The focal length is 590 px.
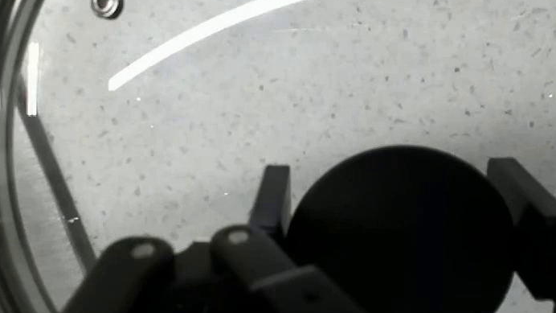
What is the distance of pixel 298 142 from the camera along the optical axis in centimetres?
25.4

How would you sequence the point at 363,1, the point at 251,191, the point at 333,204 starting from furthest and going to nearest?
the point at 251,191
the point at 363,1
the point at 333,204

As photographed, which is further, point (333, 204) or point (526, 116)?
point (526, 116)

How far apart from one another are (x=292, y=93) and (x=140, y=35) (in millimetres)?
68

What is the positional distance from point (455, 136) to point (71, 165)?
0.167 meters

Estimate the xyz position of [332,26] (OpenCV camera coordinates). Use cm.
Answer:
(2.2, -5.4, 24.0)

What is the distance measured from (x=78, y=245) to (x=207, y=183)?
0.066m

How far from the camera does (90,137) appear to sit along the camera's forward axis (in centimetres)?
25.4

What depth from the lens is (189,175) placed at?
0.259 metres

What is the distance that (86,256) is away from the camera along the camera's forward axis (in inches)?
10.60

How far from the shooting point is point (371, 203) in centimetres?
14.8

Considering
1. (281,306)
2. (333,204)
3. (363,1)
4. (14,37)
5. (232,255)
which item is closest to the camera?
(281,306)

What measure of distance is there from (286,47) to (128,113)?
0.073 metres

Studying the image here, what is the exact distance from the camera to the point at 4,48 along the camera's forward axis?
19.8 centimetres

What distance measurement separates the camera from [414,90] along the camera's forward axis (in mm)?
248

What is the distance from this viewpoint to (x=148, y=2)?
23.7cm

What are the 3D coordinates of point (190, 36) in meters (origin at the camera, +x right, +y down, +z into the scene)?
(-0.036, -0.050, 0.241)

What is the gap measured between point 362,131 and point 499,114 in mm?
59

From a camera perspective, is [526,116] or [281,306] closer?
[281,306]

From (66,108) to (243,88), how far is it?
7.6 cm

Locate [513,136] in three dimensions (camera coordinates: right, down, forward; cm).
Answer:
(10.2, -0.9, 25.4)

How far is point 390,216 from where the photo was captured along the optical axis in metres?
0.148

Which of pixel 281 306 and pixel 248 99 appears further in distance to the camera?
pixel 248 99
